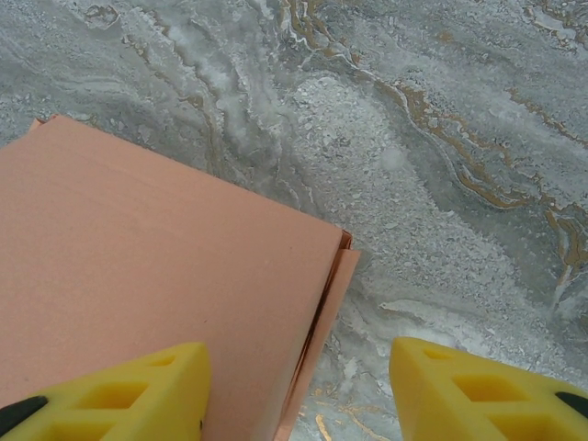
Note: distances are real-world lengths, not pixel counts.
pixel <356, 423> to pixel <272, 118> straight line: 6.2 inches
farther item, the box at pixel <138, 276> vs pixel <16, 50>: pixel <16, 50>
depth at pixel <428, 61>: 7.5 inches
pixel <356, 423> distance from viewpoint: 6.6 inches
pixel <356, 209> camera distance: 7.2 inches
